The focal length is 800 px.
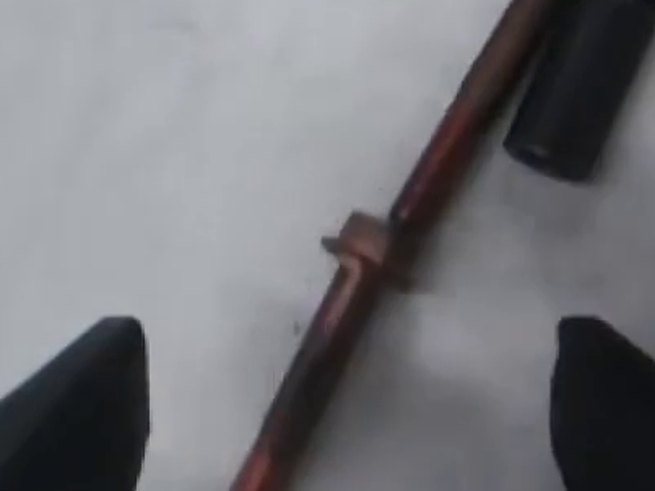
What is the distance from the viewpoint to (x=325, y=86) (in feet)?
0.56

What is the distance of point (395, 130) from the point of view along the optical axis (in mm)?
168

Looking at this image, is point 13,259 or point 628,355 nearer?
point 628,355

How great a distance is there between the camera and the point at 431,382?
16.4cm

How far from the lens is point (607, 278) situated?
0.16m

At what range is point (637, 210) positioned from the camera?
0.16m

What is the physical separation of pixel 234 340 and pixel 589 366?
8.4 cm

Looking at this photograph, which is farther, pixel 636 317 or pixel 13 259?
pixel 13 259

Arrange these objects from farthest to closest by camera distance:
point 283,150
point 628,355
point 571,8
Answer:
point 283,150
point 571,8
point 628,355

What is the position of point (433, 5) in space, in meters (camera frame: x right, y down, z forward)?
(0.023, -0.052, 0.169)

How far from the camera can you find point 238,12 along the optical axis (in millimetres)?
176

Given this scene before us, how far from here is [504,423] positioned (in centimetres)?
16.1

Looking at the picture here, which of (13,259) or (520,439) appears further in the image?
(13,259)

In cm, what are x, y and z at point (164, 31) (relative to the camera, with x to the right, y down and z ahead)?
(-3.7, -4.9, 17.9)

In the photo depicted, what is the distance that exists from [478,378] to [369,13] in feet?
0.26

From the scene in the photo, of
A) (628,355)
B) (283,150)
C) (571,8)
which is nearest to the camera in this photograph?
(628,355)

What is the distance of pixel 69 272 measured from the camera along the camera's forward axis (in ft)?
0.58

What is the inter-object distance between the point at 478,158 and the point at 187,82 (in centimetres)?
6.7

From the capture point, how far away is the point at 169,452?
0.563 feet

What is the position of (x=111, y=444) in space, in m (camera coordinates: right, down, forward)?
(-0.028, 0.025, 0.108)

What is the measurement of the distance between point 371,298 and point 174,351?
0.05 metres

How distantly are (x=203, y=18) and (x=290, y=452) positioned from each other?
3.73 inches
